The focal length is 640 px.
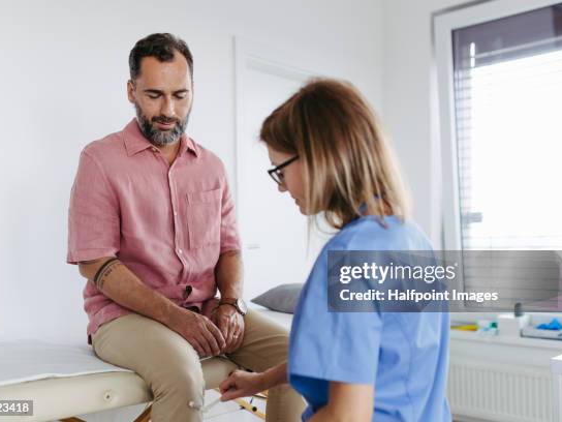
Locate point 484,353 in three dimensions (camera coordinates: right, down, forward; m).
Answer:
(1.06, 0.75, 3.38)

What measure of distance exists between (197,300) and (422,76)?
94.3 inches

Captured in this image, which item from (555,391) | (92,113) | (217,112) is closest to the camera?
(555,391)

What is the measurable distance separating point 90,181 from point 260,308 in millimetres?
1263

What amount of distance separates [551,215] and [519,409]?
0.99 meters

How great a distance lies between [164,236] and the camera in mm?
1946

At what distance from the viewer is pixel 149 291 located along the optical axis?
5.79 feet

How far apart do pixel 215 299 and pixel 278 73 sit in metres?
1.67

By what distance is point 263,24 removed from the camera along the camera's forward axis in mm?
3171

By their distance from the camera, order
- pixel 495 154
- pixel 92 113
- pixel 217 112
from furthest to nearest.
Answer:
pixel 495 154 > pixel 217 112 > pixel 92 113

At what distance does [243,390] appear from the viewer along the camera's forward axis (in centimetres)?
136

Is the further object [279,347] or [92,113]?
[92,113]

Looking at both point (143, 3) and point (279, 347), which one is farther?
point (143, 3)

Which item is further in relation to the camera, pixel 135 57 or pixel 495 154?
pixel 495 154

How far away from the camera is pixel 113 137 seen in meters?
1.97

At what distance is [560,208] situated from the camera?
10.8ft

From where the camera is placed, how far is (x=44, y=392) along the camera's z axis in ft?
4.75

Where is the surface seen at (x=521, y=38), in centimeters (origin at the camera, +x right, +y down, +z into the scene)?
(129, -92, 345)

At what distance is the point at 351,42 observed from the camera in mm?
3765

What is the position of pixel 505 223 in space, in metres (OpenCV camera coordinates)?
(1.22, 0.07, 3.51)

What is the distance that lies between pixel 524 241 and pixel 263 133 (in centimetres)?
269

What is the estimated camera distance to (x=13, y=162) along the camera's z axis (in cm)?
217

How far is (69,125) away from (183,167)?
1.88 ft
